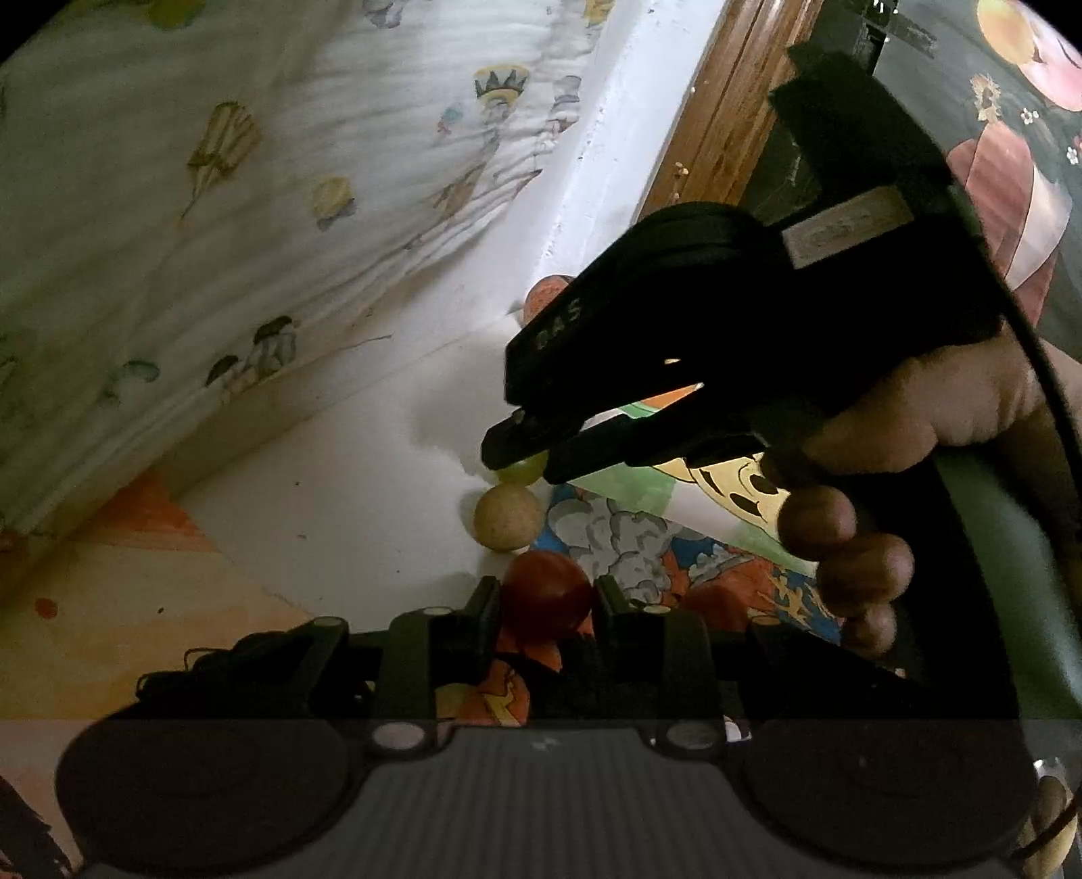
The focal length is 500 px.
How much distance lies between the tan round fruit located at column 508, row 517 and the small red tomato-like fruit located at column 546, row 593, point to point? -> 4.3 centimetres
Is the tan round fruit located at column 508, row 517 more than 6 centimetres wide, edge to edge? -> nope
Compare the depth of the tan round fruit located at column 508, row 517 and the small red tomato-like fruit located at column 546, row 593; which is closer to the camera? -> the small red tomato-like fruit
